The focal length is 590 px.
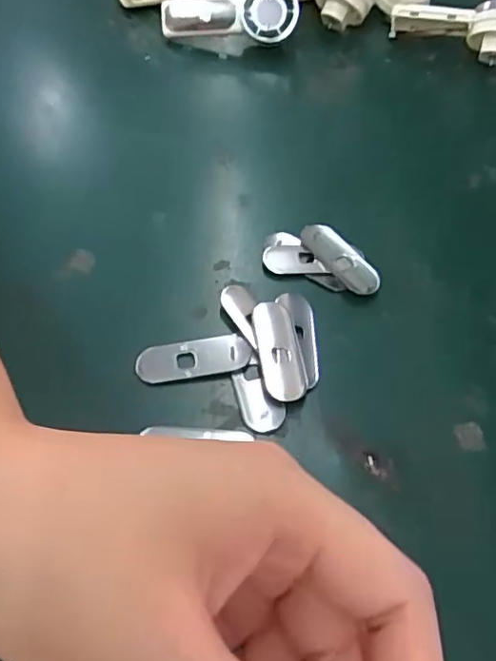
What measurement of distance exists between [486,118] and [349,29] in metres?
0.127

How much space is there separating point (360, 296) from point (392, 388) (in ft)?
0.160

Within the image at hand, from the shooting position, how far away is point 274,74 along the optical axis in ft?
1.373

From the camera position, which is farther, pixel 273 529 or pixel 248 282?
pixel 248 282

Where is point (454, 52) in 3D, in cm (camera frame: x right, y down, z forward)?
(14.8, -20.0, 41.8)

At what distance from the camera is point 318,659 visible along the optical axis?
0.143 metres

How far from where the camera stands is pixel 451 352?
279 millimetres

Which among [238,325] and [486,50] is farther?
[486,50]

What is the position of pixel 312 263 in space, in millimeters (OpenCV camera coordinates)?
(33, -34, 302)

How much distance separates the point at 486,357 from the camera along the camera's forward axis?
0.916ft

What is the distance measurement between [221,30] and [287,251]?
201mm

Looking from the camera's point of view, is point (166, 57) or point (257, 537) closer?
point (257, 537)

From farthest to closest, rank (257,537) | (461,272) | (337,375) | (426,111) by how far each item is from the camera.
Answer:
(426,111) > (461,272) > (337,375) > (257,537)

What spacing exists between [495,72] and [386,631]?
401mm

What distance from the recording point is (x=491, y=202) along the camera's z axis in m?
0.341

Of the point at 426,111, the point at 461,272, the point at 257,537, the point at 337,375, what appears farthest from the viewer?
the point at 426,111

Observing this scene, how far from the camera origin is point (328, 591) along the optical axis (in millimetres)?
134

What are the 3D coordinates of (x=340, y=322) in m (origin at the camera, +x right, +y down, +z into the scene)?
(0.044, -0.004, 0.287)

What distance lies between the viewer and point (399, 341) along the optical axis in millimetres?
281

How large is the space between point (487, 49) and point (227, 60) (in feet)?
0.593

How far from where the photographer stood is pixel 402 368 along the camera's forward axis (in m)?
0.274

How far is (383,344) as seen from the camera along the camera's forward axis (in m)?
0.281

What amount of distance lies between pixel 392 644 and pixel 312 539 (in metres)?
0.027
